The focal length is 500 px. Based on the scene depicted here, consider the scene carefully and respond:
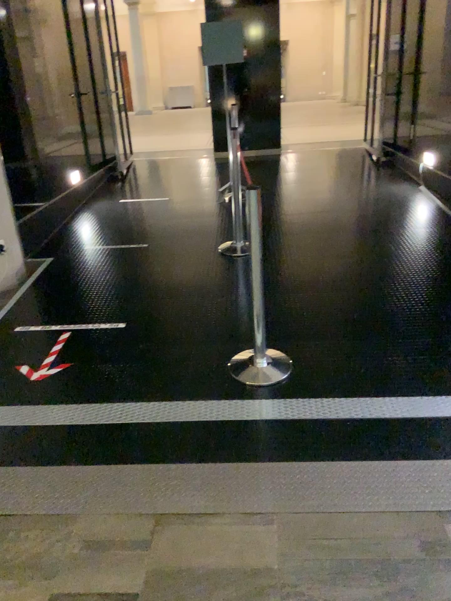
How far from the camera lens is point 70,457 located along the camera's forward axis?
2.21 m

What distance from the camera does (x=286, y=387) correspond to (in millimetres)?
2572

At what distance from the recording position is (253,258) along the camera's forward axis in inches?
96.8

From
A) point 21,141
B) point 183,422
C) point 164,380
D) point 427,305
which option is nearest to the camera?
point 183,422

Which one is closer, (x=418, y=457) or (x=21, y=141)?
(x=418, y=457)

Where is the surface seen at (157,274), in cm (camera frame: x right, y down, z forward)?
(-54, -15, 397)

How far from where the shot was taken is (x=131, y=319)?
3340 millimetres

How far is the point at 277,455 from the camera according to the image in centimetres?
216

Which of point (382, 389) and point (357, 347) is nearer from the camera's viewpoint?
point (382, 389)

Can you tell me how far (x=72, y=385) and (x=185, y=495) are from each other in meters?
1.02

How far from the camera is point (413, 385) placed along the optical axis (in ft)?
8.28

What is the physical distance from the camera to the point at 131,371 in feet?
9.18

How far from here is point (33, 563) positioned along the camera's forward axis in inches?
69.0

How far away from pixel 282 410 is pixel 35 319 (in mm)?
1980

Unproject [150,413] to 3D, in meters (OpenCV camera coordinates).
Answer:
(-0.36, 0.59, 2.45)

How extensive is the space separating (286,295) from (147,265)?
4.23 feet

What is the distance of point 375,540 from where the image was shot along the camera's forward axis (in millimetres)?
1759

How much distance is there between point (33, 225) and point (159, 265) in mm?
1177

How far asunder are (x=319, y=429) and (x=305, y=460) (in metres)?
0.20

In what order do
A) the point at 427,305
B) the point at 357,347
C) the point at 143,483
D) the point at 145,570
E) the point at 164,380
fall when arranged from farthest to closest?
the point at 427,305, the point at 357,347, the point at 164,380, the point at 143,483, the point at 145,570

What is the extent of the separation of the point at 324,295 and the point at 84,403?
1.76 m

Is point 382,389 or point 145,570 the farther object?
point 382,389

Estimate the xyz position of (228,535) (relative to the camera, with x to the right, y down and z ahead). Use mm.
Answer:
(12, 877, 1809)
